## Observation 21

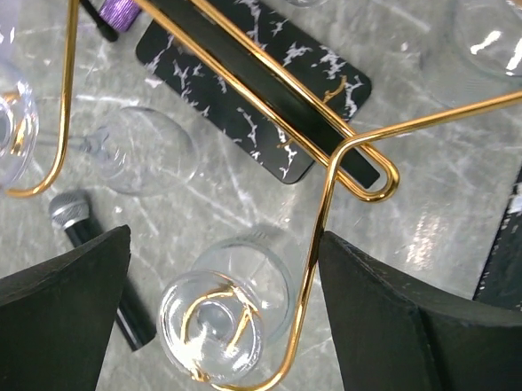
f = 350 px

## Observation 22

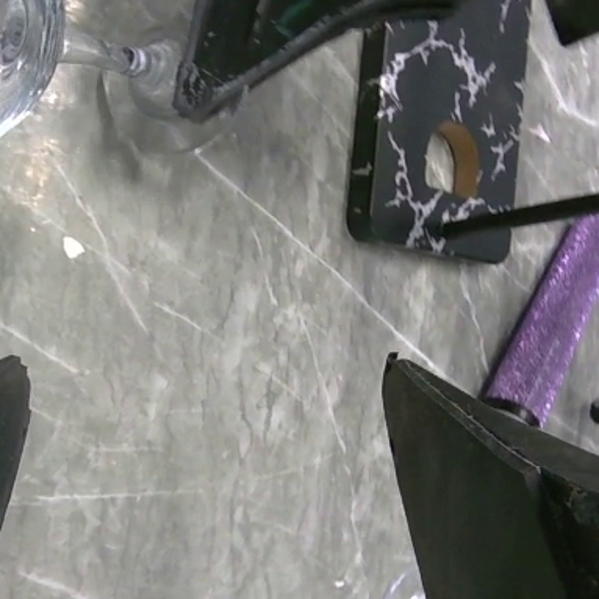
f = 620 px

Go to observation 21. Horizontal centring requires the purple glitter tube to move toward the right.
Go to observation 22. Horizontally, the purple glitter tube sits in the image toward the right.
